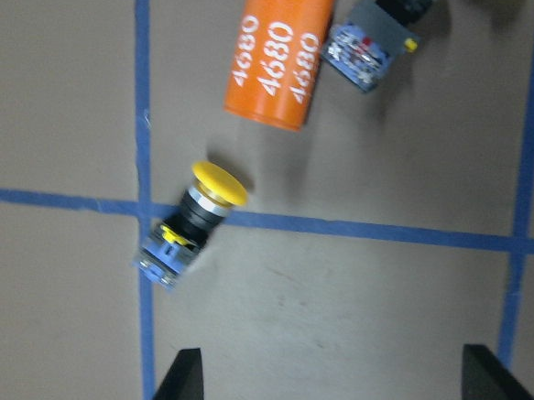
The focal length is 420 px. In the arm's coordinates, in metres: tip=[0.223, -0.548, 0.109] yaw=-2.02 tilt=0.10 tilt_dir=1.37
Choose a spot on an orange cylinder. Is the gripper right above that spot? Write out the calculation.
Orange cylinder: pixel (286, 16)
Going straight down, the gripper lands at: (334, 266)
Offset right in the picture ≈ -0.021 m
Offset up in the picture ≈ 0.142 m
Picture right, in the arm's axes = (cos(yaw), sin(yaw)) = (cos(-2.02), sin(-2.02)) = (-0.434, -0.901)
Picture up, in the arm's axes = (-sin(yaw), cos(yaw)) = (0.901, -0.434)
Move = offset right * picture right + offset up * picture up = -0.021 * (-0.434, -0.901) + 0.142 * (0.901, -0.434) = (0.137, -0.043) m
New position = tip + move = (0.223, -0.548) + (0.137, -0.043) = (0.360, -0.591) m
Distance to move = sqrt(0.137^2 + (-0.043)^2) = 0.144 m
Lined up (within 0.02 m)? 0.144 >= 0.02, so no
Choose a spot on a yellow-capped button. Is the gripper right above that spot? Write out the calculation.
Yellow-capped button: pixel (214, 178)
Going straight down, the gripper lands at: (334, 266)
Offset right in the picture ≈ -0.068 m
Offset up in the picture ≈ 0.062 m
Picture right, in the arm's axes = (cos(yaw), sin(yaw)) = (cos(-2.02), sin(-2.02)) = (-0.434, -0.901)
Picture up, in the arm's axes = (-sin(yaw), cos(yaw)) = (0.901, -0.434)
Move = offset right * picture right + offset up * picture up = -0.068 * (-0.434, -0.901) + 0.062 * (0.901, -0.434) = (0.085, 0.034) m
New position = tip + move = (0.223, -0.548) + (0.085, 0.034) = (0.308, -0.514) m
Distance to move = sqrt(0.085^2 + 0.034^2) = 0.092 m
Lined up (within 0.02 m)? 0.092 >= 0.02, so no
